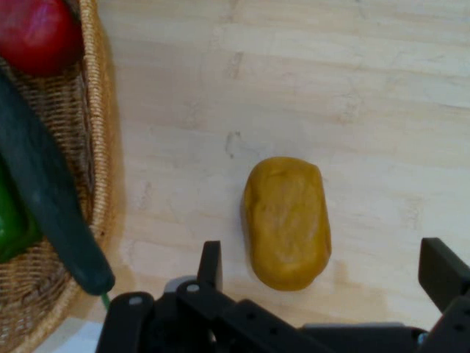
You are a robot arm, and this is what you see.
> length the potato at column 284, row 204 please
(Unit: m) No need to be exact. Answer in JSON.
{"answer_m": 0.09}
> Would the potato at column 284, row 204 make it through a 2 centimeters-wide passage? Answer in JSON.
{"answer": false}
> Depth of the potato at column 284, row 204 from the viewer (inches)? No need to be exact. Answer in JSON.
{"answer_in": 11}
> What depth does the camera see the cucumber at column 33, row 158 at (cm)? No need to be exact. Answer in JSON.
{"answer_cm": 30}
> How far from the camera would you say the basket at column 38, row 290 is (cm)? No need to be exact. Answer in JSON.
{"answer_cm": 35}
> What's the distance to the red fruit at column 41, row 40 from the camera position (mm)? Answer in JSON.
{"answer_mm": 332}
